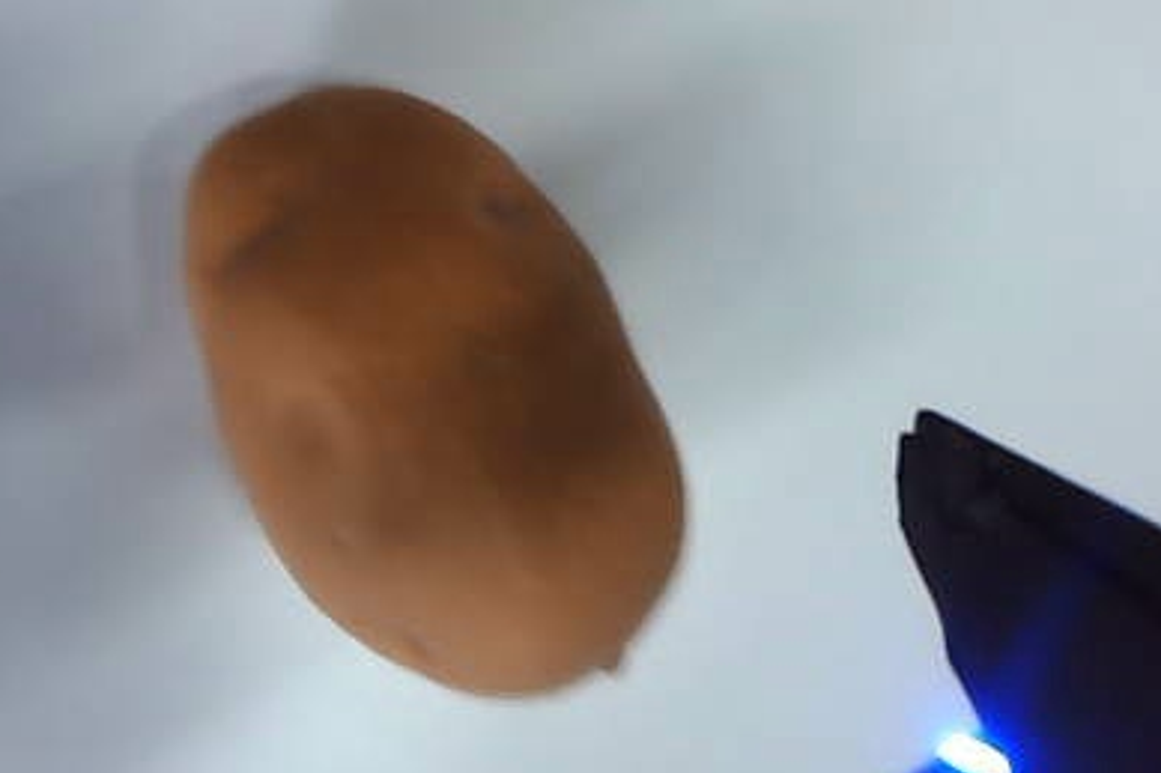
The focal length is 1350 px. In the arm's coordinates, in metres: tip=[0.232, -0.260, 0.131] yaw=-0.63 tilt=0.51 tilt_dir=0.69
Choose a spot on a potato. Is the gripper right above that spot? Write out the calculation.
Potato: at (431, 386)
Going straight down, the gripper lands at: (413, 446)
Offset right in the image: about 0.002 m
Offset up in the image: about 0.007 m
Image right, in the arm's axes = (cos(yaw), sin(yaw)) = (cos(-0.63), sin(-0.63)) = (0.808, -0.589)
Image up, in the arm's axes = (-sin(yaw), cos(yaw)) = (0.589, 0.808)
Move = offset right * image right + offset up * image up = 0.002 * (0.808, -0.589) + 0.007 * (0.589, 0.808) = (0.006, 0.004) m
Target = tip + move = (0.232, -0.260) + (0.006, 0.004) = (0.238, -0.256) m
Length of the move = sqrt(0.006^2 + 0.004^2) = 0.007 m
Lined up (within 0.02 m)? 0.007 < 0.02, so yes
